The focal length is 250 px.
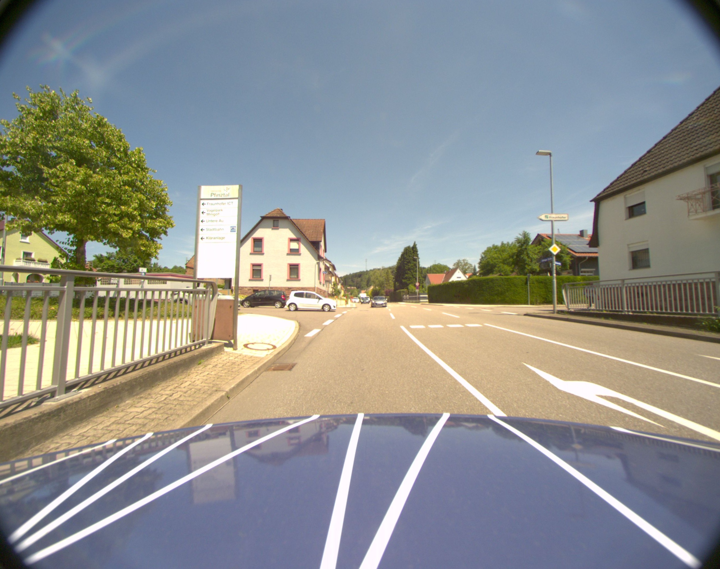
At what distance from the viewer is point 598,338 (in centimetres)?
775

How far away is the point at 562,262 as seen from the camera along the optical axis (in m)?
27.1

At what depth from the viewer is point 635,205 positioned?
1381cm

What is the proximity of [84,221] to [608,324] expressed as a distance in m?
19.0

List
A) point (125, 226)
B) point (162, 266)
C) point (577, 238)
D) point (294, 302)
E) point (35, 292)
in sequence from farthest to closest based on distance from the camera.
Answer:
point (162, 266)
point (577, 238)
point (294, 302)
point (125, 226)
point (35, 292)

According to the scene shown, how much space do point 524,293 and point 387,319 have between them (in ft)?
61.2

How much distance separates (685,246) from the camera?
38.4 feet

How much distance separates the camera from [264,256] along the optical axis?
2699 centimetres

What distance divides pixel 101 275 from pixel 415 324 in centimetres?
1324

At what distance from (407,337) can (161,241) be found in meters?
11.7

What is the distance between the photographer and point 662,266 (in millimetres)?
12588

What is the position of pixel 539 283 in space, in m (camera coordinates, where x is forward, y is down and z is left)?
(25.64, -0.34, -18.04)

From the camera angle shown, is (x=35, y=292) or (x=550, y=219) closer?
(x=35, y=292)

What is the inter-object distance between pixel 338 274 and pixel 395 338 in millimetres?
58412

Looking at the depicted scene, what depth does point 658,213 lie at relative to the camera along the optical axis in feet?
41.9

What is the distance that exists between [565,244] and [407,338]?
2772cm

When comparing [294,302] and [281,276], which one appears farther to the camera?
[281,276]

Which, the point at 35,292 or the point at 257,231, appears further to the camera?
the point at 257,231

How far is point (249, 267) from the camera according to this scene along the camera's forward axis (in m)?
27.0

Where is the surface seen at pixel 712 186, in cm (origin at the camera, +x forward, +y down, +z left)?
(1105, -439, -1532)

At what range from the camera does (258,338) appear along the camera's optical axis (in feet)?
25.1

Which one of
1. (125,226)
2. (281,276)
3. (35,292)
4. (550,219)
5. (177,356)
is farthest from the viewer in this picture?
(281,276)

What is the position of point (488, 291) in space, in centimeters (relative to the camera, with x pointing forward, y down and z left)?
(2644, 46, -1330)
